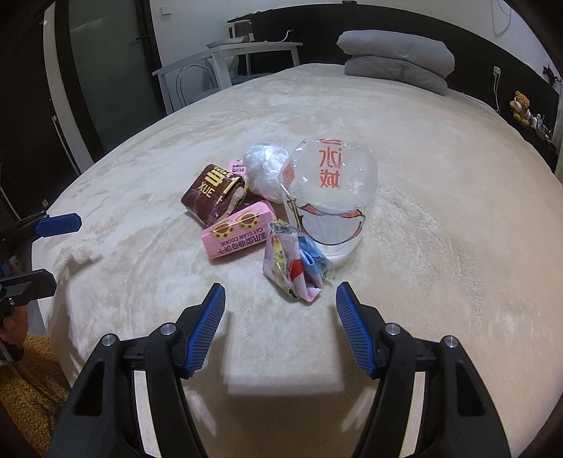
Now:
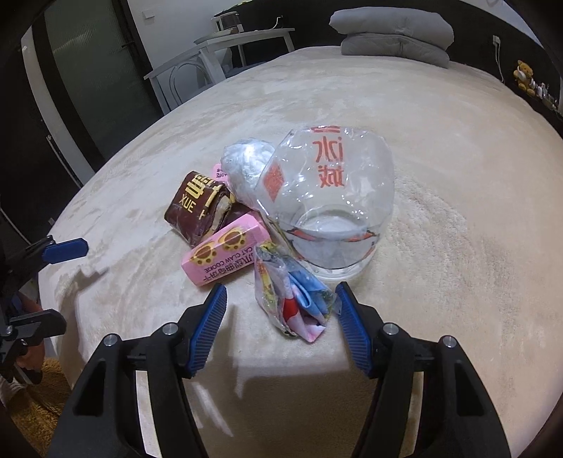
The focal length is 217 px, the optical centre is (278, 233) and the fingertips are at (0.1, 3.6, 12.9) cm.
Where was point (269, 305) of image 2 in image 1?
[279, 268]
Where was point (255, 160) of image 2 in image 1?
[273, 159]
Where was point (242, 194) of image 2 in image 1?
[259, 185]
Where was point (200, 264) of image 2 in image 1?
[218, 237]
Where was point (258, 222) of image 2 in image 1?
[269, 208]
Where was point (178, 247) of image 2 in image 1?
[192, 227]
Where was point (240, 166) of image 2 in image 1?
[260, 162]
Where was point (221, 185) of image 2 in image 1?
[239, 177]
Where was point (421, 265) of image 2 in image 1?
[397, 254]
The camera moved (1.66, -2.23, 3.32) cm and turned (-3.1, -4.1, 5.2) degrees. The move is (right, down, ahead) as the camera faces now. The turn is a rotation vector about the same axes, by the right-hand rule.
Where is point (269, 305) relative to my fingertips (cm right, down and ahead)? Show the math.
Match in image 1: (279, 268)
Lens distortion: small
With the camera's turn undone = (279, 268) rotated by (3.1, 4.1, -5.2) degrees = (297, 255)
Parallax in y = 255 - 305 = -50 px
Pixels from centre = 255 - 233 = 22 px
Depth = (focal length * move down - pixels from centre * move ahead) / parallax = (217 * (-2.23) - 22 * 3.32) / (-50) = (-483.91 - 73.04) / (-50) = -556.95 / (-50) = 11.1 cm
Right of the camera = (x - centre x) * depth / focal length = (269 - 278) * 11.1 / 217 = -0.5 cm
Down from the camera = (y - centre y) * depth / focal length = (305 - 233) * 11.1 / 217 = 3.7 cm
From the fingertips = (right, down, depth) - fingertips = (-0.5, 3.7, 11.1) - (0.1, 3.6, 12.9) = (-0.6, 0.1, -1.8) cm
Between the fingers? yes
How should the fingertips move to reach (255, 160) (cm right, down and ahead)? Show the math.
Match in image 1: (273, 159)
Lens distortion: small
With the camera's turn undone = (273, 159) rotated by (3.1, 4.1, -5.2) degrees = (281, 146)
Parallax in x = 281 - 255 = 26 px
Pixels from centre = 281 - 278 = 3 px
Depth = (focal length * move right - pixels from centre * move ahead) / parallax = (217 * 1.66 - 3 * 3.32) / 26 = (360.22 - 9.96) / 26 = 350.26 / 26 = 13.5 cm
Right of the camera: about -1.5 cm
Down from the camera: about -4.7 cm
From the fingertips = (right, down, depth) - fingertips = (-1.5, -4.7, 13.5) - (0.1, 3.6, 12.9) = (-1.6, -8.3, 0.6) cm
Between the fingers? no
